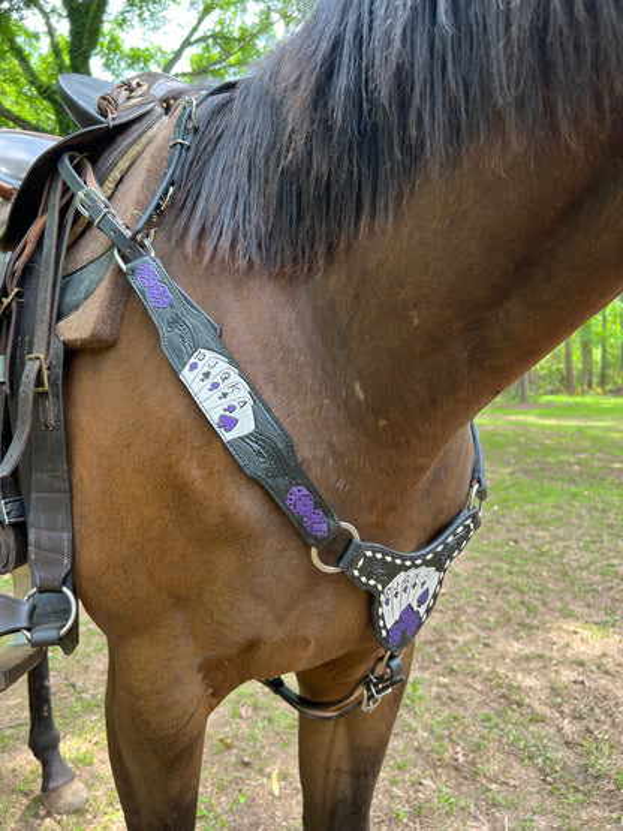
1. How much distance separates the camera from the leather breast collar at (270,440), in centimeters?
Approximately 85.8 centimeters.
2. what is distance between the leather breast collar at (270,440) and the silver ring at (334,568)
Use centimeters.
Approximately 14.9 centimeters.
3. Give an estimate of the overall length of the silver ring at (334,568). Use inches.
Approximately 2.2 inches.
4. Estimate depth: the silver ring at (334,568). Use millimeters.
Approximately 894 millimeters.
